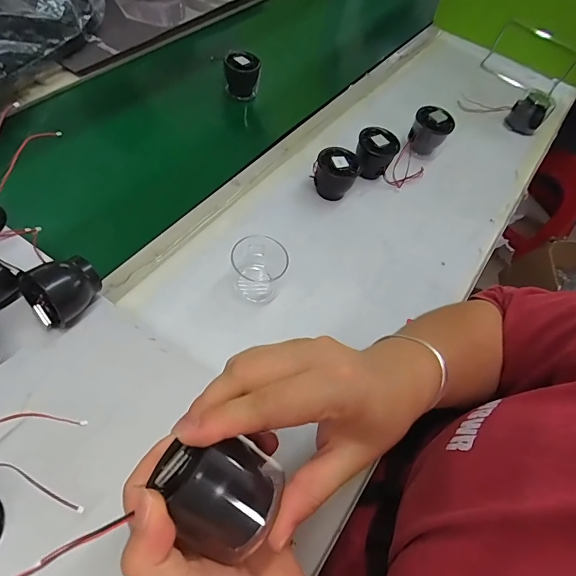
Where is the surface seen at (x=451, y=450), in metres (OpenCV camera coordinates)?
(0.119, 0.118, 0.294)

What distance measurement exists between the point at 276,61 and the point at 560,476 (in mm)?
1161

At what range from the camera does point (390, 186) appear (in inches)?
22.77

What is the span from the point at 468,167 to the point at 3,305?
63.9 cm

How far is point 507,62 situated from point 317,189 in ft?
1.94

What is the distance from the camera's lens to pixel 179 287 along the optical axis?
0.44 meters

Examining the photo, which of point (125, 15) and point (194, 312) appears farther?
point (125, 15)

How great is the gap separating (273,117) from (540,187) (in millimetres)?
1016

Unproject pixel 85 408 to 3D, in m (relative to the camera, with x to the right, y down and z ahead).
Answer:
(-0.176, 0.104, 0.352)

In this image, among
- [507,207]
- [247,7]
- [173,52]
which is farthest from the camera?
[173,52]

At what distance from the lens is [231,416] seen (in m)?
0.20

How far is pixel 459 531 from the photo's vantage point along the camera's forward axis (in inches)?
9.70

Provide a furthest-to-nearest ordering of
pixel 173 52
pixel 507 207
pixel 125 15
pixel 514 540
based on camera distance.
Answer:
pixel 173 52, pixel 125 15, pixel 507 207, pixel 514 540

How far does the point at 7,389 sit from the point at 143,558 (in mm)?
240

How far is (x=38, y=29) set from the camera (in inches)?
24.40

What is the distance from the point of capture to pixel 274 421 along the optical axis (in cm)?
19.7

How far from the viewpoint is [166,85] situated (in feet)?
3.27

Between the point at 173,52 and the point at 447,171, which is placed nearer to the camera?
the point at 447,171

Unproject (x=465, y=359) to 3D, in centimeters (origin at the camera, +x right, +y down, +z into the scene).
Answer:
(13.3, 5.4, 30.5)

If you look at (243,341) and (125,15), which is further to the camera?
(125,15)

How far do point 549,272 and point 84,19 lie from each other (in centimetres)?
131.8

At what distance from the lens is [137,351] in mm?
378

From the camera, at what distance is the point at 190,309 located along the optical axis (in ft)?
1.44
